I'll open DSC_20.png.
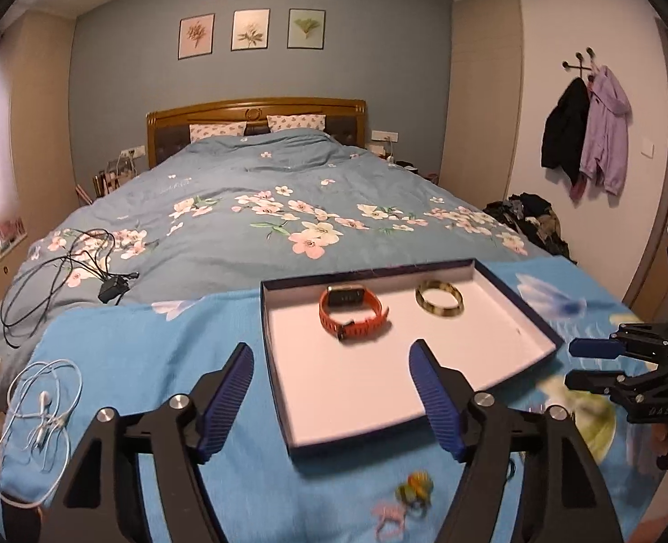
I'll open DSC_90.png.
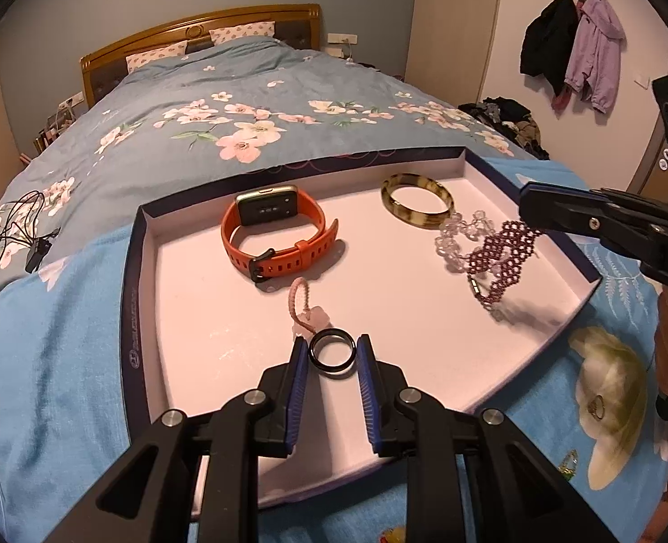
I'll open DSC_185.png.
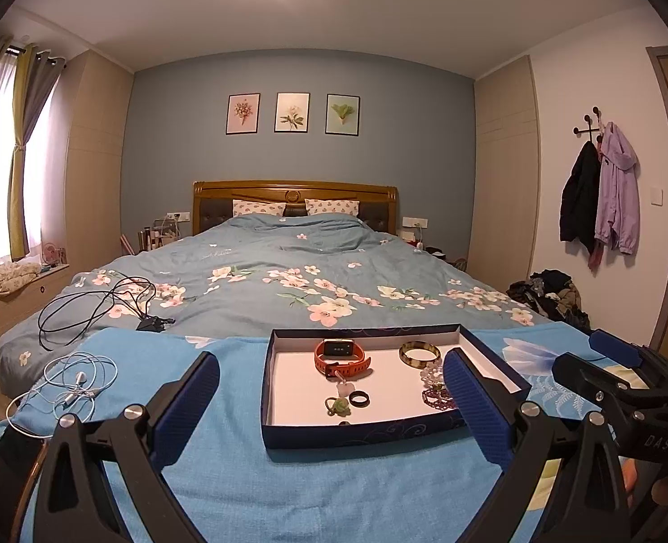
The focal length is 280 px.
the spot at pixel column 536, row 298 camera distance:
54.1 inches
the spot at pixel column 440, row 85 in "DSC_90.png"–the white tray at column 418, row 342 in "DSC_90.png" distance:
92.3 inches
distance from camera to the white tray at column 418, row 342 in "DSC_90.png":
5.4 inches
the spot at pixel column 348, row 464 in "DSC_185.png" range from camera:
7.7 inches
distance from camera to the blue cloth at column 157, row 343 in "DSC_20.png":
9.0 inches
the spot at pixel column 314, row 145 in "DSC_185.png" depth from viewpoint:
88.5 inches
